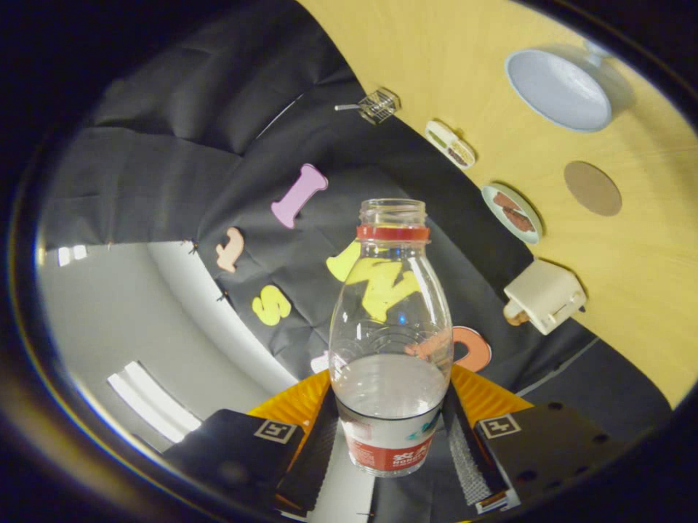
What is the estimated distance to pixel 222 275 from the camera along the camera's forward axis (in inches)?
51.57

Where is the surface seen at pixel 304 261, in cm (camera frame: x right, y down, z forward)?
(-19.4, 0.1, 101.9)

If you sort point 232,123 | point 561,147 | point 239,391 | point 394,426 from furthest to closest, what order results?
point 239,391
point 232,123
point 561,147
point 394,426

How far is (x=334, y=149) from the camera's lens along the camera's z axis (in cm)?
85.3

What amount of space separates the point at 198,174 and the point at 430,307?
1359 mm

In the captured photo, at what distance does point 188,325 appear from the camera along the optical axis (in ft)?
4.763

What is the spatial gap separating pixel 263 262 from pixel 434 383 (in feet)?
3.726

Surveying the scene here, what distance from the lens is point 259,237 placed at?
110.8cm

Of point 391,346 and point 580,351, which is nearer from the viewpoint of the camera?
point 391,346

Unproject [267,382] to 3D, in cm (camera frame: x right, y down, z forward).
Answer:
(-63.8, 99.0, 146.2)

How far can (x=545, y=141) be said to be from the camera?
7.63 inches

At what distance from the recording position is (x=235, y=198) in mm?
1131

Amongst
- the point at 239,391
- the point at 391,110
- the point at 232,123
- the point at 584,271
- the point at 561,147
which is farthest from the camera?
the point at 239,391

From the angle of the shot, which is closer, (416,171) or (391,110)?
(391,110)

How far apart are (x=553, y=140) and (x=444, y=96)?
0.243m

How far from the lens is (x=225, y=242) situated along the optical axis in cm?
124.3

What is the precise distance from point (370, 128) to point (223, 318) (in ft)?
5.039

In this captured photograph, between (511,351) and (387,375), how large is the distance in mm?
900

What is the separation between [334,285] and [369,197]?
1.397ft

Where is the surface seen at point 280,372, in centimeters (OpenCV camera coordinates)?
(-47.8, 81.3, 135.9)

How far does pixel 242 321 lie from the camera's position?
1324 millimetres

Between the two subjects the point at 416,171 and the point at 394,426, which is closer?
the point at 394,426

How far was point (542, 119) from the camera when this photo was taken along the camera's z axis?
0.162 meters
